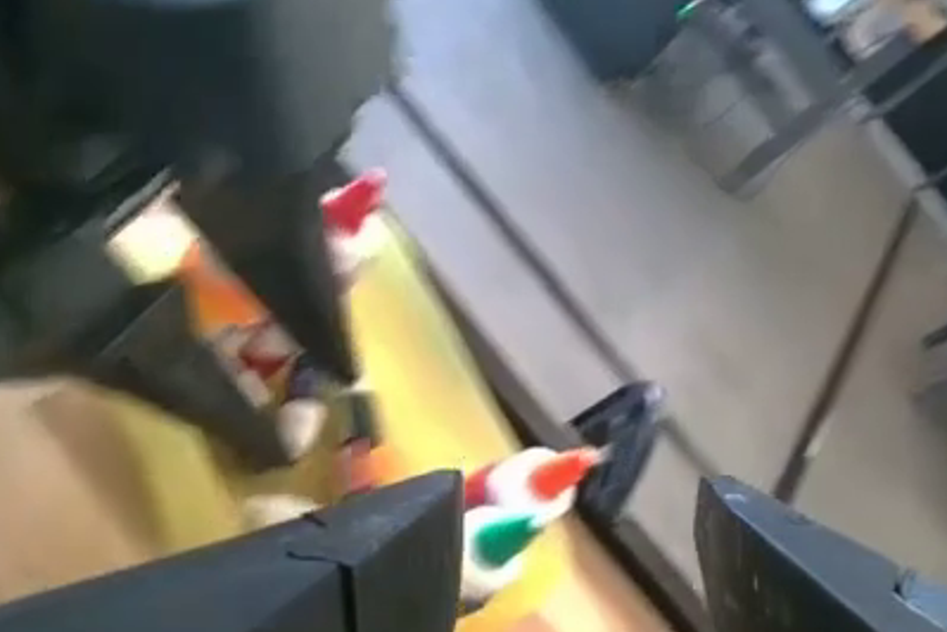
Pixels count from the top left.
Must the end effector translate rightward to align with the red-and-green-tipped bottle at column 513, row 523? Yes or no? No.
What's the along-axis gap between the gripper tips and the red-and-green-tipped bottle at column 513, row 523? 12.1 centimetres.
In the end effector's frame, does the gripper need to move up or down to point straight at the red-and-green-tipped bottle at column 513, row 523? Down.
